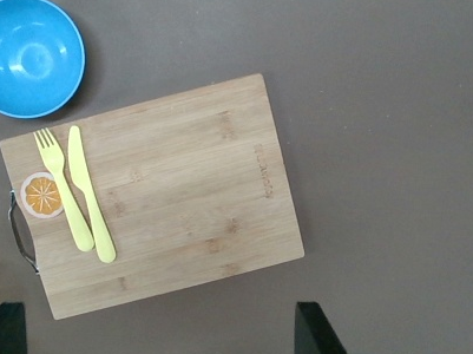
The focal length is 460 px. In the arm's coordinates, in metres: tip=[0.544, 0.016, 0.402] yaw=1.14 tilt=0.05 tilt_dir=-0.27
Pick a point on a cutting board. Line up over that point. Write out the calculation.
Cutting board: pixel (188, 170)
Spot straight below the gripper: (178, 145)
Gap right in the image ~ 0.010 m
Gap up in the image ~ -0.032 m
Image right, in the arm's axes = (cos(yaw), sin(yaw)) = (cos(1.14), sin(1.14)) = (0.418, 0.909)
Image up, in the arm's axes = (-sin(yaw), cos(yaw)) = (-0.909, 0.418)
Move = gap right * image right + gap up * image up = 0.010 * (0.418, 0.909) + (-0.032) * (-0.909, 0.418) = (0.033, -0.004) m
New position = tip + move = (0.544, 0.016) + (0.033, -0.004) = (0.577, 0.012) m
Distance to move = sqrt(0.033**2 + (-0.004)**2) = 0.033 m
Already lined up (within 0.02 m)? 0.033 >= 0.02, so no
